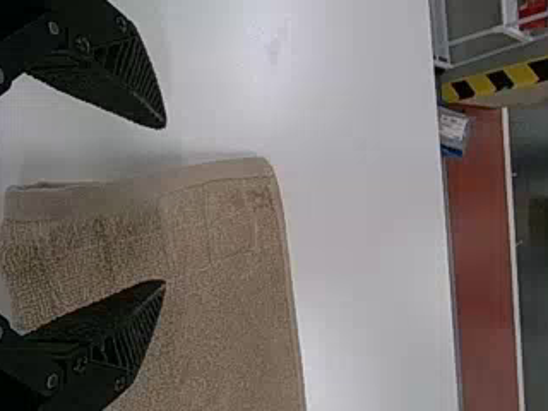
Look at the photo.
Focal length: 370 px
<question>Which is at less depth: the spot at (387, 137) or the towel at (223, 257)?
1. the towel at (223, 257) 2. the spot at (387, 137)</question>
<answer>1</answer>
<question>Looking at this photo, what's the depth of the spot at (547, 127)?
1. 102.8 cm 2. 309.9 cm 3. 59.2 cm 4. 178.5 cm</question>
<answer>2</answer>
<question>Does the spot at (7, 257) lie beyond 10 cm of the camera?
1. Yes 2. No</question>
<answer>1</answer>
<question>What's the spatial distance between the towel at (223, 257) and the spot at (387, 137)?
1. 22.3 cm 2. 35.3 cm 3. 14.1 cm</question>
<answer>1</answer>
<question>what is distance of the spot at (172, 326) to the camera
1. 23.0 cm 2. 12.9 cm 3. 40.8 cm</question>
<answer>1</answer>
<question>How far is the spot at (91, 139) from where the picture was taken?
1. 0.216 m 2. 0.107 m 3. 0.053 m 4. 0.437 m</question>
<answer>1</answer>
